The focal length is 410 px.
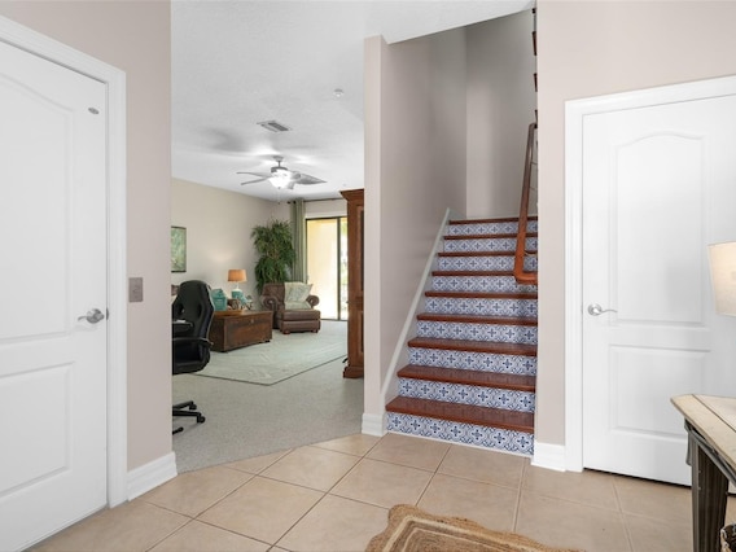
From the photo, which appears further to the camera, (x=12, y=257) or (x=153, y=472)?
(x=153, y=472)

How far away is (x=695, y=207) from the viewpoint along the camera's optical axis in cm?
220

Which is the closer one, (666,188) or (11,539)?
(11,539)

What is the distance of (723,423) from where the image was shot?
1.31 metres

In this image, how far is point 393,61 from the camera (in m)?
3.18

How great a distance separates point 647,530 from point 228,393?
3.34m

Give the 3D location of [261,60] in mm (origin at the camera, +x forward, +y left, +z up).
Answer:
(3389, 892, 1795)

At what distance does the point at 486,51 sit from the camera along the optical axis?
5428mm

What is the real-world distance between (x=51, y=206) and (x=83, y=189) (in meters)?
0.17

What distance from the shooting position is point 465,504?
81.9 inches

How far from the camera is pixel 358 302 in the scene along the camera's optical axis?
4.60 metres

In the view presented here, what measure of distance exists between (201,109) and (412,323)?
3.25 meters

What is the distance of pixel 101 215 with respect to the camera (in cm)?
200

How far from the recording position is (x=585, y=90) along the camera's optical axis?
2.38 m

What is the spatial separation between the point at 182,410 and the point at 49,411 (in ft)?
5.43

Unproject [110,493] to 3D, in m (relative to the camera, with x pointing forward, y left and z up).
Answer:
(2.04, 1.29, -1.09)

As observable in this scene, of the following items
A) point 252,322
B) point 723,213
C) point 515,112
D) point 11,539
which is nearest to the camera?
point 11,539

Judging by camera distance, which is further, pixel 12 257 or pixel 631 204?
pixel 631 204

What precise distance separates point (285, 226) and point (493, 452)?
766cm

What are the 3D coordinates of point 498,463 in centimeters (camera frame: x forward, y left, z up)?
(252, -80, -115)

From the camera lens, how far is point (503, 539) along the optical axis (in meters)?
1.79

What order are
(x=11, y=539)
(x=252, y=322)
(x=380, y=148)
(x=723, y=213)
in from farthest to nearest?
(x=252, y=322) → (x=380, y=148) → (x=723, y=213) → (x=11, y=539)

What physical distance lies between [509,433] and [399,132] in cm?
236
